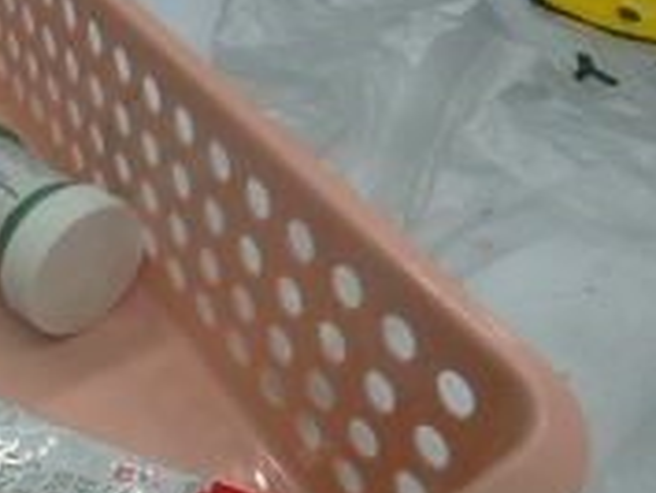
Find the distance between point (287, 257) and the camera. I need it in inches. That's 6.7 inches.
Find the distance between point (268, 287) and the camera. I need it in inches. That's 7.1 inches.
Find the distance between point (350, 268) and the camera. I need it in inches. That's 6.1 inches.
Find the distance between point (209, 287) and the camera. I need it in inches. That's 8.0 inches.
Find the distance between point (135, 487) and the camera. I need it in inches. That's 6.8 inches.
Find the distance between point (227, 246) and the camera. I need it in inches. That's 7.4 inches.
